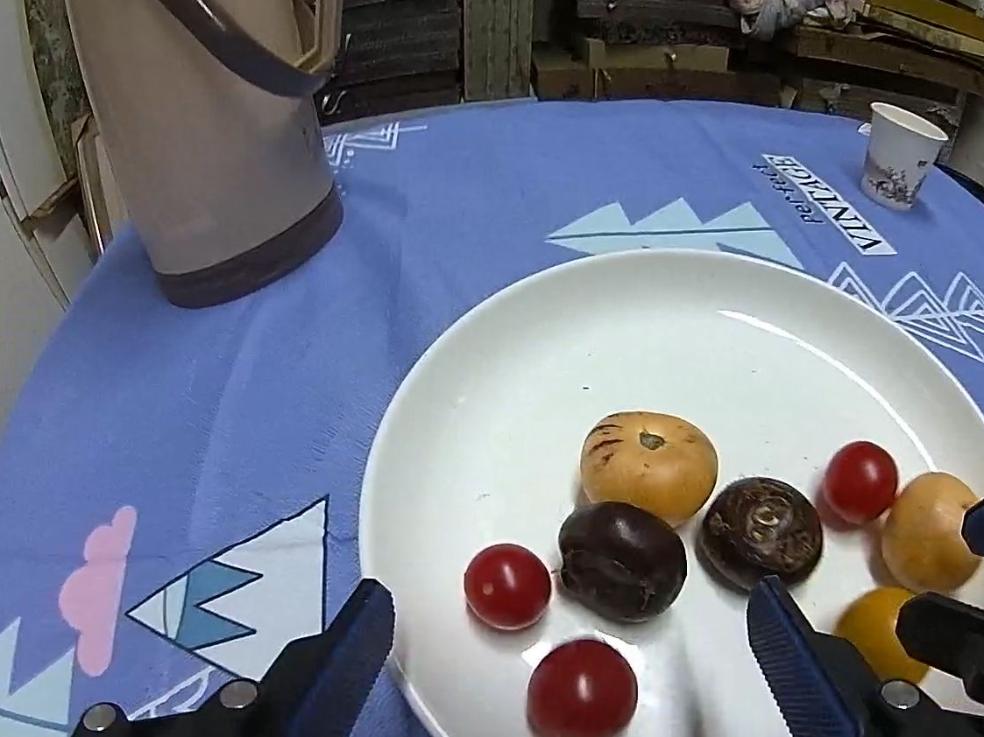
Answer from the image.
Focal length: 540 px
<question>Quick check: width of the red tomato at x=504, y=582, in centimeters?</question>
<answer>2.7 cm.</answer>
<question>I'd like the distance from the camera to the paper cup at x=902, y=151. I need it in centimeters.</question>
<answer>34.1 cm.</answer>
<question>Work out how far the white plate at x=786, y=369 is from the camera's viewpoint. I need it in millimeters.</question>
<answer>242 mm.</answer>
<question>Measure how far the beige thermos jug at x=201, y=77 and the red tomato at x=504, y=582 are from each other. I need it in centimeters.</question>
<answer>30.4 cm.</answer>
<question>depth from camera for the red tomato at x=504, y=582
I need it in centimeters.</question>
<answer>15.6 cm.</answer>
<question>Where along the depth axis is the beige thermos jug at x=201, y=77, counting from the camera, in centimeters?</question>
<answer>19.1 cm.</answer>
